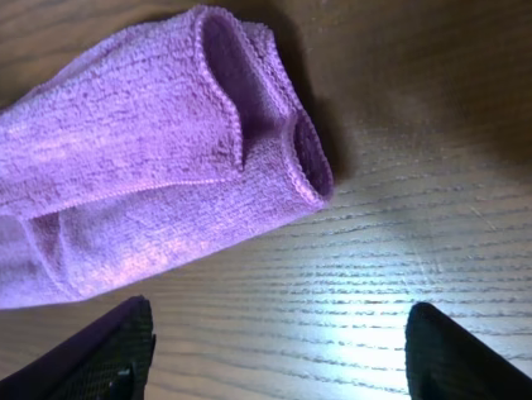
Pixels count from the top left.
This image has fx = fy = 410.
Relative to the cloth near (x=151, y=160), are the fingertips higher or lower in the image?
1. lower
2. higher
1
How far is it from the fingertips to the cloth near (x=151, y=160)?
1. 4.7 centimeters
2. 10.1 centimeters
2
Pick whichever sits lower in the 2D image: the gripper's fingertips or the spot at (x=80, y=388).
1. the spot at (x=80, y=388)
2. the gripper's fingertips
1
